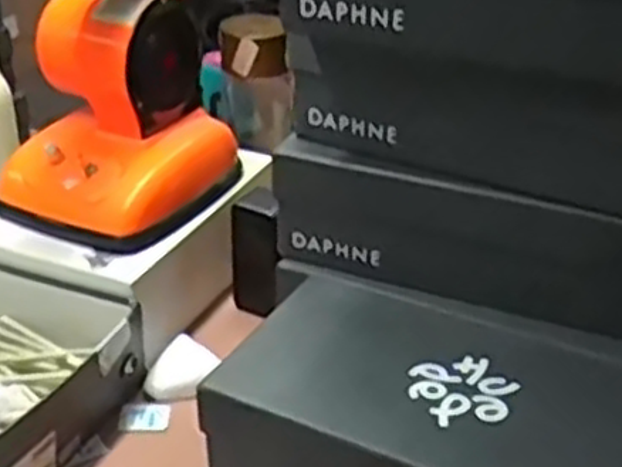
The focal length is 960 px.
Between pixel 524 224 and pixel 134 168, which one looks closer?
pixel 524 224

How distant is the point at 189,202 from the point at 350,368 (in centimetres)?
38.0

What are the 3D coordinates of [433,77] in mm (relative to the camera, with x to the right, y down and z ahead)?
(80, -102, 638)

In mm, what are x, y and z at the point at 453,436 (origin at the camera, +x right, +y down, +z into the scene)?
(88, 126, 589)

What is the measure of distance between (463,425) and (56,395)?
39.2cm

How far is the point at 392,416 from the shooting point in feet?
1.974

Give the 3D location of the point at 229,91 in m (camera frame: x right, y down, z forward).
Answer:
(-0.096, -0.165, 1.136)

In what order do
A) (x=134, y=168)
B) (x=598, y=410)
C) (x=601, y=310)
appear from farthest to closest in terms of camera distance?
(x=134, y=168) → (x=601, y=310) → (x=598, y=410)

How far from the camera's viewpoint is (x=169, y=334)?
0.910 metres

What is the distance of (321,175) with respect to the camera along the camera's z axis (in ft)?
2.367

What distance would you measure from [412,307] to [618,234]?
0.156m

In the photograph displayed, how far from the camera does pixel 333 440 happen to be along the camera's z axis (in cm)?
58.8

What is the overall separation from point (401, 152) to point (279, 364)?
17.7cm

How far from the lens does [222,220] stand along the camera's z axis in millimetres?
971

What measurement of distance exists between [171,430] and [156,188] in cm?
23.7

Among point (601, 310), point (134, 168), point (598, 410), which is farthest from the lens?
point (134, 168)

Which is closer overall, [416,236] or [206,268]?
[416,236]

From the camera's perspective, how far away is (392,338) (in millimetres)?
679

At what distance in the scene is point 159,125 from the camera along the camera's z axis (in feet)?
3.124

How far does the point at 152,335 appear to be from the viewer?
894mm

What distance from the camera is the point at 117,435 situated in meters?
0.864

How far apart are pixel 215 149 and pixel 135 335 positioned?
0.221 m

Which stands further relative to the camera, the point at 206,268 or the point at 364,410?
the point at 206,268
